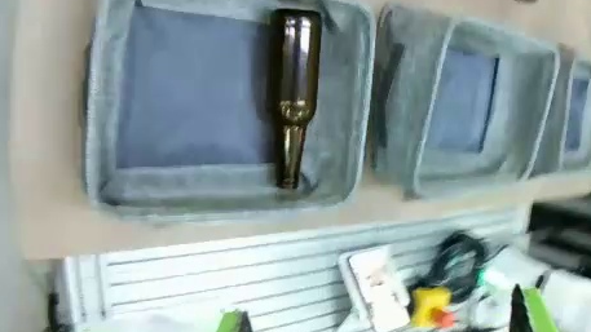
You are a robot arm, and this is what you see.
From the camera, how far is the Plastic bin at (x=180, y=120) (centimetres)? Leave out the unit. 44.9
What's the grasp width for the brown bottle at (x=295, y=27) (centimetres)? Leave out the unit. 4.6
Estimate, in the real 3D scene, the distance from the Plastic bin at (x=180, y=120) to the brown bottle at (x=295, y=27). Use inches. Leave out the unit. 5.9
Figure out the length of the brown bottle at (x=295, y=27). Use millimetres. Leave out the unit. 193
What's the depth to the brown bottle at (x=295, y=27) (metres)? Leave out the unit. 0.455
